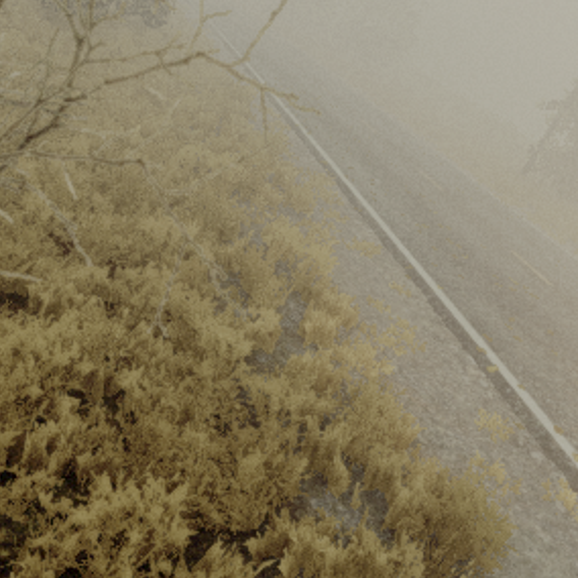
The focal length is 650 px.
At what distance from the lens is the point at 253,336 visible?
673cm

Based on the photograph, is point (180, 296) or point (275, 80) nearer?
point (180, 296)

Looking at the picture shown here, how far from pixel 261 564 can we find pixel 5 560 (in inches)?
60.3

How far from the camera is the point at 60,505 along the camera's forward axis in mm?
3907

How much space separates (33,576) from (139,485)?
3.11 ft

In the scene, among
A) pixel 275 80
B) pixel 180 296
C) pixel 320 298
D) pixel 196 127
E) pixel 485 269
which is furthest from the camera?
pixel 275 80

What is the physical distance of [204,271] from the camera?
23.7 feet

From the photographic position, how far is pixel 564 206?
77.3 feet

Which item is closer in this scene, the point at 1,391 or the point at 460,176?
the point at 1,391

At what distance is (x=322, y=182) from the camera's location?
13.5 m

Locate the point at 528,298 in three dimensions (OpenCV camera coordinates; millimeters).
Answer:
(4251, 113, 11460)

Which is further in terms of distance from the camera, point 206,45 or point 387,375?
point 206,45

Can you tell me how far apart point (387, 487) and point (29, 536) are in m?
2.77

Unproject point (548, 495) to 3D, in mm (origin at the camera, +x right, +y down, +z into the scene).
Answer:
(2527, 1959, 6486)

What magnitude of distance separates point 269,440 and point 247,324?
2.08 metres

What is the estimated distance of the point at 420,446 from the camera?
21.2 feet

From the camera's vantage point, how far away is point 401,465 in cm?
559

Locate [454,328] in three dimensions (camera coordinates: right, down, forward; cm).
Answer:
(237, 52, 928)

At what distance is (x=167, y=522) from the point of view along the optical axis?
395 cm

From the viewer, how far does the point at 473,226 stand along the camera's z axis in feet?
48.1

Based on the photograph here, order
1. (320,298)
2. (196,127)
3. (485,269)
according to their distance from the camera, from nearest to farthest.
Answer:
(320,298)
(485,269)
(196,127)

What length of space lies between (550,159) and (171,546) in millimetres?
25205
